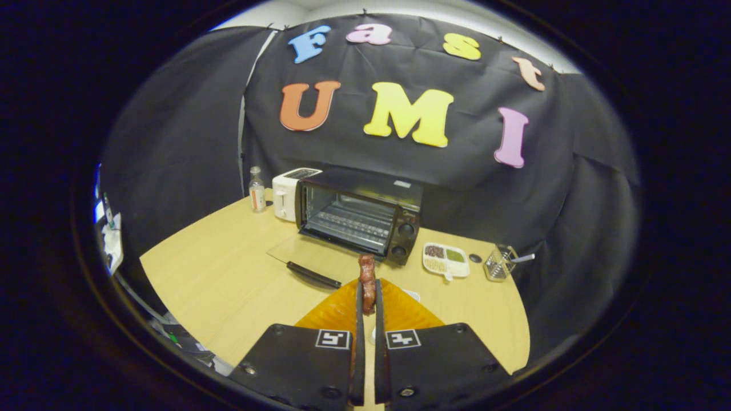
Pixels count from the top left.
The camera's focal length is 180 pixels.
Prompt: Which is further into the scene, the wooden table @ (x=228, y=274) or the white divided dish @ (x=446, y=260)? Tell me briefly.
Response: That would be the white divided dish.

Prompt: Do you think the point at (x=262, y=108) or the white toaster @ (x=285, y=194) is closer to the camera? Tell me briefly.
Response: The white toaster @ (x=285, y=194), I think.

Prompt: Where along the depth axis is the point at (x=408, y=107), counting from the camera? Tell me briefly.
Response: 64.4 cm or so.

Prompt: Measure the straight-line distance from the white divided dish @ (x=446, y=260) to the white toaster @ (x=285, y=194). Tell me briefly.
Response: Straight line: 56.2 cm.

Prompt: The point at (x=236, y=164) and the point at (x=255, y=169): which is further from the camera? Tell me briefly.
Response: The point at (x=236, y=164) is deeper.

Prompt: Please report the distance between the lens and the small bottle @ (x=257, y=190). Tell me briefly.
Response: Approximately 59.6 cm.

